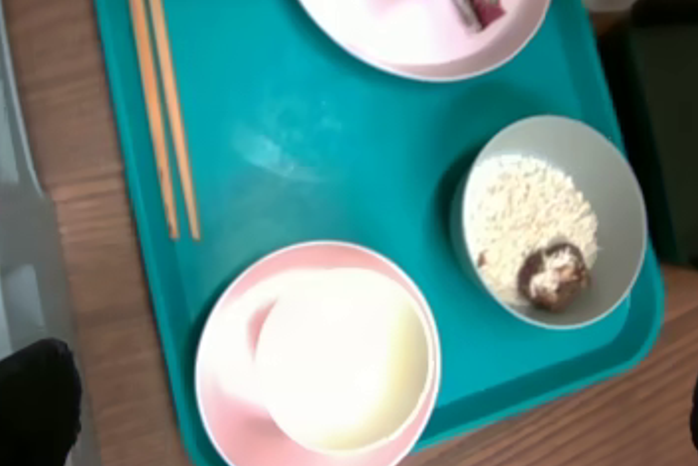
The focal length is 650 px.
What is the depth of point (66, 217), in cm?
33.2
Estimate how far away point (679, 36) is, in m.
0.476
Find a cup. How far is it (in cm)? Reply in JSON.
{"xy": [338, 361], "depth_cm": 33.6}
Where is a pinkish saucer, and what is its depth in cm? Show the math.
Position in the image: (229, 397)
Edges: (195, 370), (437, 370)
Span in pixels = 437 - 195 = 242 px
Physical span ≈ 11.6 cm
Depth = focal length · physical span / span in pixels = 650 · 11.6 / 242 = 31.2 cm
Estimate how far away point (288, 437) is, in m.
0.322
